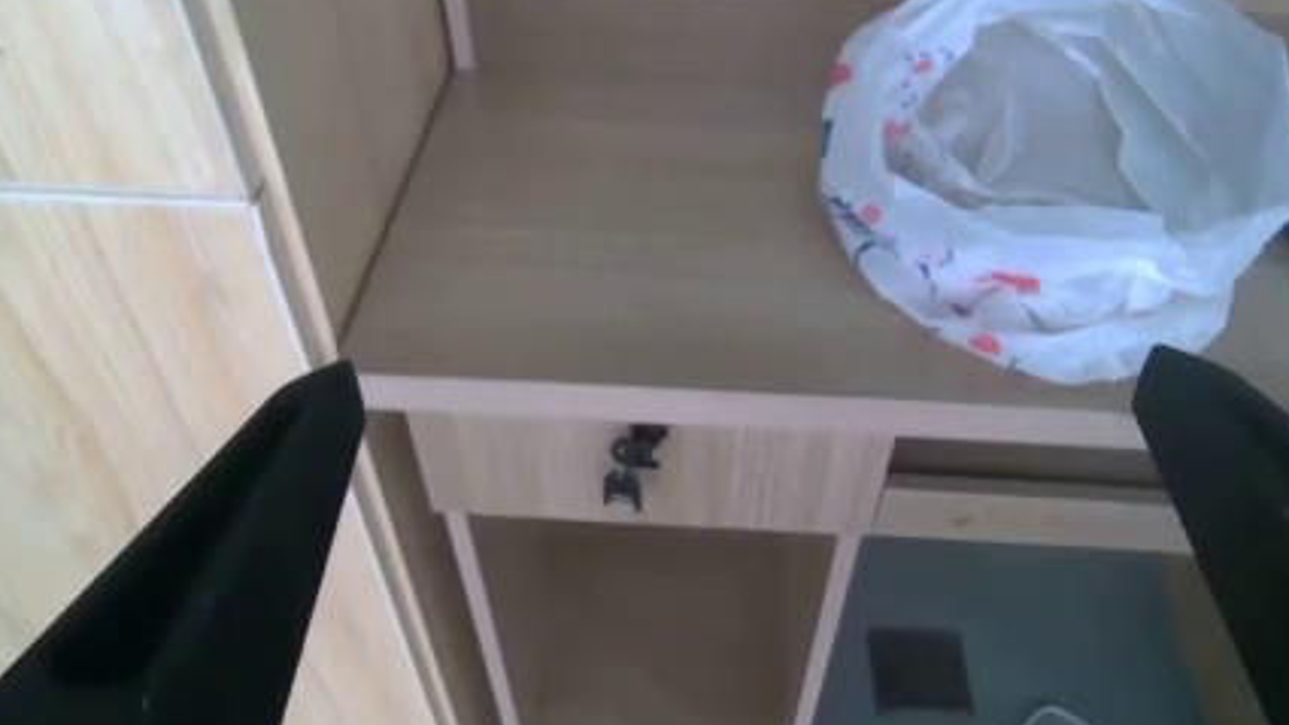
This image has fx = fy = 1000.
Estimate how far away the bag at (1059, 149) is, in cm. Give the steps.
Actual size: about 26.6 cm
Opposite edges: (894, 9), (1230, 294)
Size in the image = sqrt((1230 - 894)^2 + (294 - 9)^2) = 441 px
Depth = focal length * actual size / size in the image = 1000 * 26.6 / 441 = 60.3 cm
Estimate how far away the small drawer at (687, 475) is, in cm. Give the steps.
Actual size: about 28.5 cm
Opposite edges: (423, 463), (881, 485)
Size in the image = sqrt((881 - 423)^2 + (485 - 463)^2) = 459 px
Depth = focal length * actual size / size in the image = 1000 * 28.5 / 459 = 62.1 cm
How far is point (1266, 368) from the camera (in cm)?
56.3
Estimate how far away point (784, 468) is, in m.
0.608
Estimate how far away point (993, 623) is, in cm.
118.1
